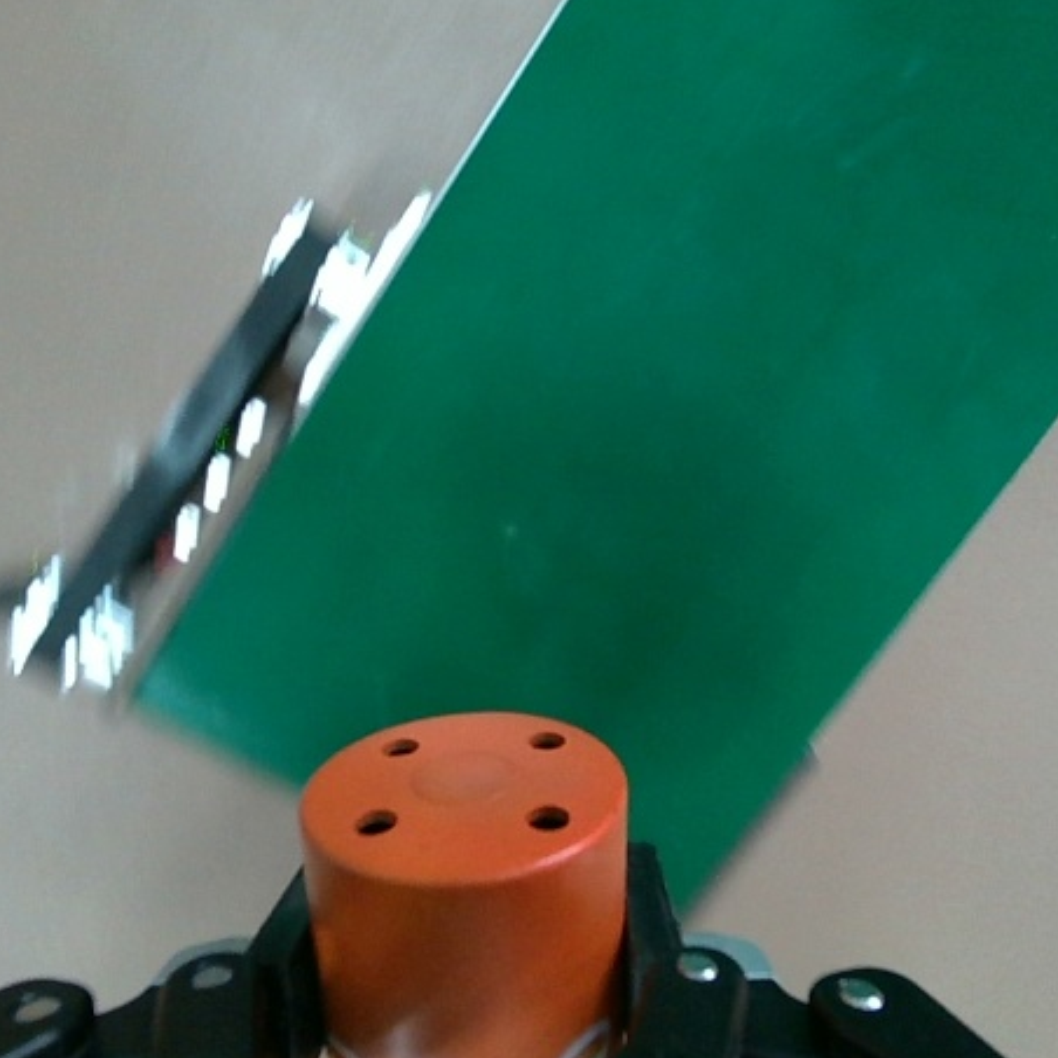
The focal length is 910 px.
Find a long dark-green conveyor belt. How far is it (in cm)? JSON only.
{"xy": [785, 251], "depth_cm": 19.8}
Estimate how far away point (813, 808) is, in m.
0.319
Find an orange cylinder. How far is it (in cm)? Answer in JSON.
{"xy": [464, 832], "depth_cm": 12.0}
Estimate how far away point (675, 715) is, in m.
0.223
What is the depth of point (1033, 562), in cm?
30.6
